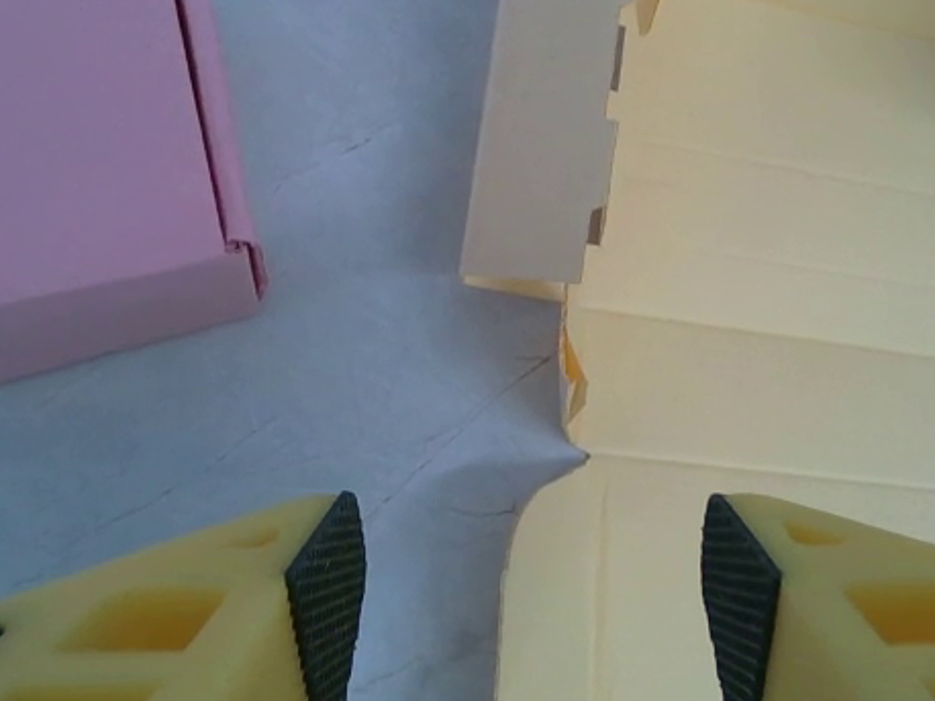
How far must the end effector move forward until its tips are level with the pink box seen at 68,221?
[1] 0.165 metres
[2] 0.016 metres
[3] 0.076 metres
[4] 0.035 metres
Answer:
[3] 0.076 metres
To get the tool pointing straight at the pink box seen at 68,221, which way do I go and by how much?
[1] right: 0.092 metres, then up: 0.005 metres
[2] left: 0.092 metres, then up: 0.005 metres
Answer:
[2] left: 0.092 metres, then up: 0.005 metres
Must the end effector translate rightward to align with the paper box seen at 856,252?
[1] Yes
[2] No
Answer:
[1] Yes
